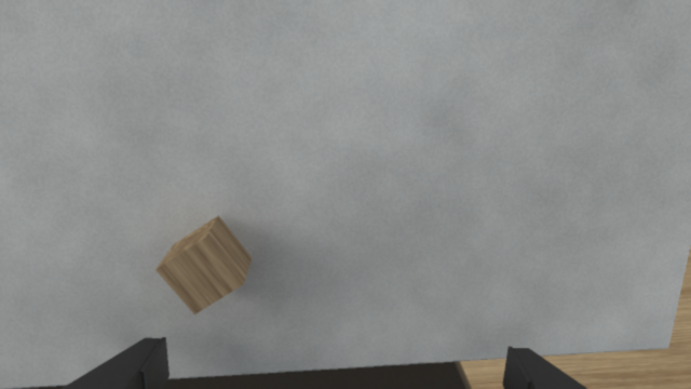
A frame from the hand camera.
Fingertips to the block at (205, 265): how far? Reply in plain English.
Estimated at 5.2 cm.
Point the gripper at the spot at (136, 161): going by the camera picture, up or down? Reply in plain English.
I'd say up.
how far is the spot at (136, 161) in front of gripper along the direction its pointing
Reply in plain English.
About 0.7 cm along the axis.
My fingers vs the spot at (638, 295): how far apart, left to right? Reply in plain English.
Estimate: 10.2 cm to the right.
What is the remaining forward travel for the fingers to reach the spot at (55, 2)? Reply in plain English.
Roughly 0.5 cm.
What move in the plane normal to the approach direction makes the tool tip face the spot at (55, 2) head-on? Reply in plain English.
The offset is 7.3 cm to the left and 10.5 cm up.
To aim the TCP right at the spot at (638, 295), is that up or down in the image? Reply in plain English.
It has to go up to point at the spot at (638, 295).
I need to center on the spot at (136, 161). Shift left or right? Reply in plain English.
For the spot at (136, 161), it's left.
